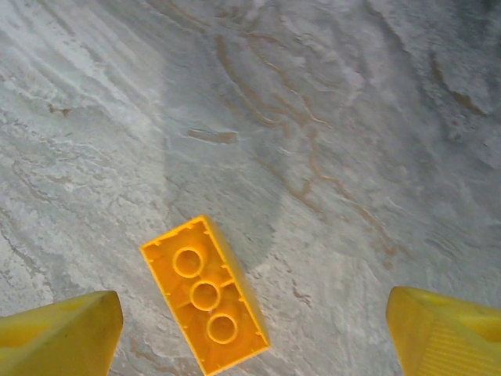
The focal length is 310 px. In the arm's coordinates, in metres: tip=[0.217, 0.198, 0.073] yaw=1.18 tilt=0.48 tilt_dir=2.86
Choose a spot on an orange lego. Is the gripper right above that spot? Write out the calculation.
Orange lego: pixel (196, 269)
Spot straight below the gripper: (260, 263)
Error right in the image ≈ -0.027 m
Error up in the image ≈ 0.001 m
Image right, in the arm's axes = (cos(yaw), sin(yaw)) = (cos(1.18), sin(1.18)) = (0.381, 0.925)
Image up, in the arm's axes = (-sin(yaw), cos(yaw)) = (-0.925, 0.381)
Move = error right × image right + error up × image up = -0.027 × (0.381, 0.925) + 0.001 × (-0.925, 0.381) = (-0.011, -0.025) m
Target = tip + move = (0.217, 0.198) + (-0.011, -0.025) = (0.206, 0.173) m
Length of the move = √((-0.011)² + (-0.025)²) = 0.027 m
Lined up (within 0.02 m)? 0.027 ≥ 0.02, so no
